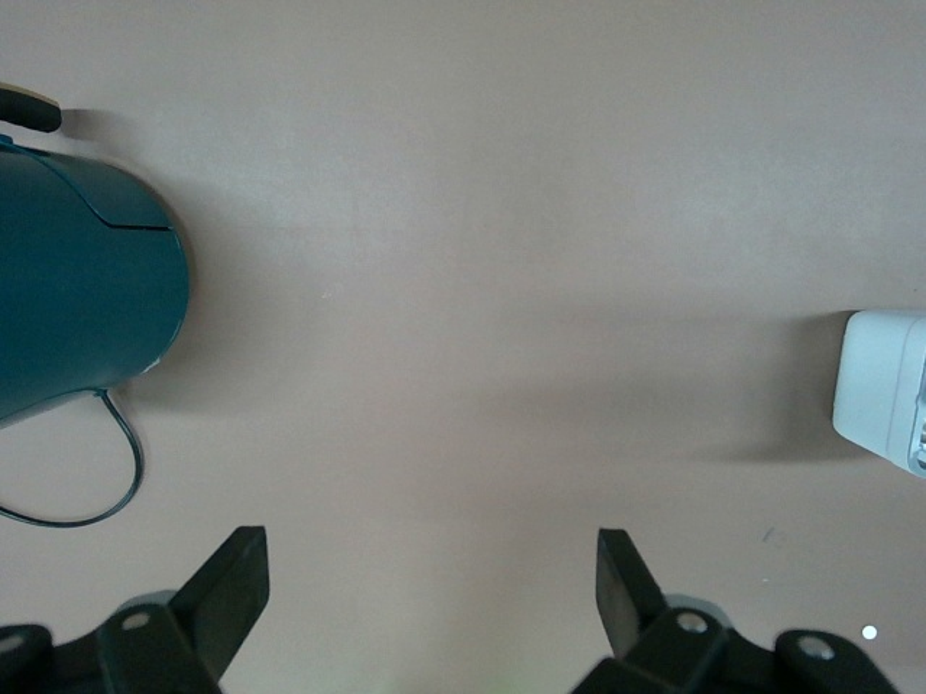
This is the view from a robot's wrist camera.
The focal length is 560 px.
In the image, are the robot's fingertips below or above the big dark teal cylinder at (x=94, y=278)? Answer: below
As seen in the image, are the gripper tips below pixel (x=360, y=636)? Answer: no
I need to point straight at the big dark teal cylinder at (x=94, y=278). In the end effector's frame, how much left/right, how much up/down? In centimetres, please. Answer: left: 27.5 and up: 9.6
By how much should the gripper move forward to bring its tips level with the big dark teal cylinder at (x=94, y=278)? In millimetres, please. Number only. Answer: 270
